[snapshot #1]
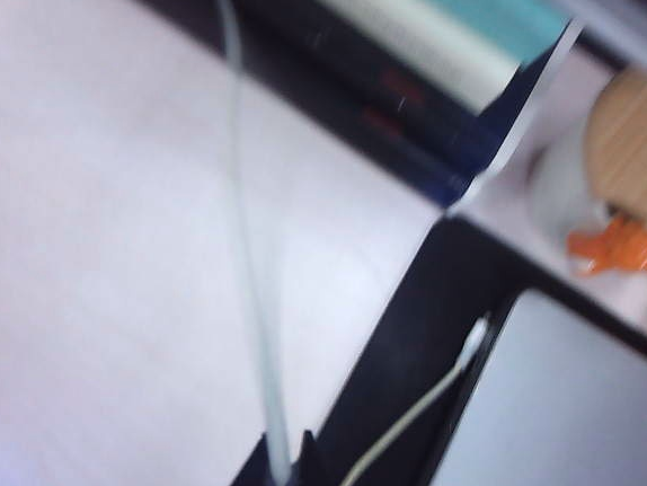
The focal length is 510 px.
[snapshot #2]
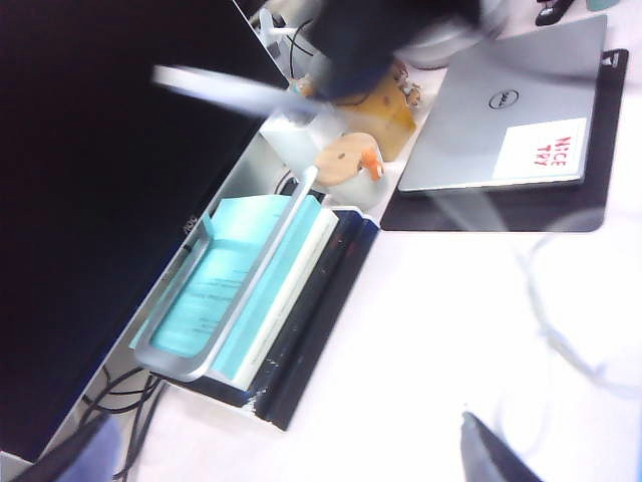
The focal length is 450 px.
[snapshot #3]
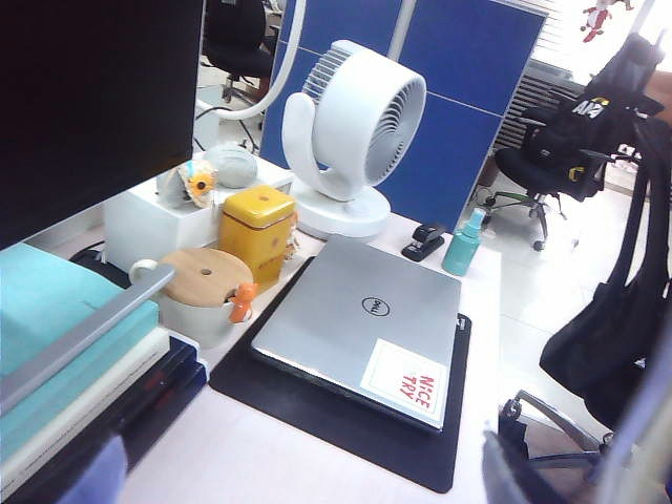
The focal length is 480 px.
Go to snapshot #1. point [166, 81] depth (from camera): 11 inches
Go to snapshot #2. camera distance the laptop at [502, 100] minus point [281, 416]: 5 inches
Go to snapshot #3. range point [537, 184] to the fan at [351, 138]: 103 inches
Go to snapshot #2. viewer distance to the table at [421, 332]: 20 inches
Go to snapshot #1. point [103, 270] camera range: 10 inches
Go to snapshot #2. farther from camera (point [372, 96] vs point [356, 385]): point [372, 96]
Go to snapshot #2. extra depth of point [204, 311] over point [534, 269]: 3 inches
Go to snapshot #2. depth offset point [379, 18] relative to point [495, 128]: -16 inches
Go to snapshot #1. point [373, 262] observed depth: 11 inches
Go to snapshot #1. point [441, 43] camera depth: 9 inches
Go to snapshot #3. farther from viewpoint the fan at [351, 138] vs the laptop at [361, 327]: the fan
